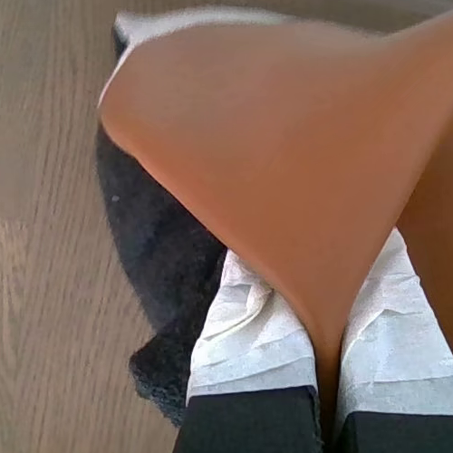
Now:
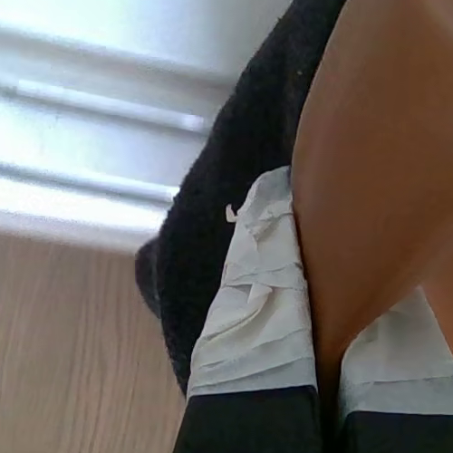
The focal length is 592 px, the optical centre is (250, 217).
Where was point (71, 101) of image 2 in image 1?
out of view
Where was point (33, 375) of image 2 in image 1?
[11, 71]
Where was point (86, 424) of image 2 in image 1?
[60, 119]
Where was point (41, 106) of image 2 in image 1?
out of view
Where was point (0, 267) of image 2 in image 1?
out of view
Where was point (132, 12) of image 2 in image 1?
out of view
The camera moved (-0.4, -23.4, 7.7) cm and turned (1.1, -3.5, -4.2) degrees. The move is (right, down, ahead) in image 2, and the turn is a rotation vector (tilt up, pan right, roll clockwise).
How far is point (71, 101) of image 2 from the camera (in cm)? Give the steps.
In image 1: out of view, so can't triangulate
Depth by eye ≈ 31.1 cm
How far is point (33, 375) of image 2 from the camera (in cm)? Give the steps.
In image 1: (11, 71)
Lens distortion: small
Corrected for the turn = (11, 71) rotated by (-1.1, 3.5, 4.2) degrees = (64, 71)
Disparity in y = 71 - 375 = -304 px
Pixels from centre = 71 - 217 = -146 px
Depth = (focal length · move down - pixels from centre · move ahead) / disparity = (592 · (-23.4) - (-146) · 7.7) / (-304) = (-13852.8 - (-1124.2)) / (-304) = -12728.6 / (-304) = 41.9 cm
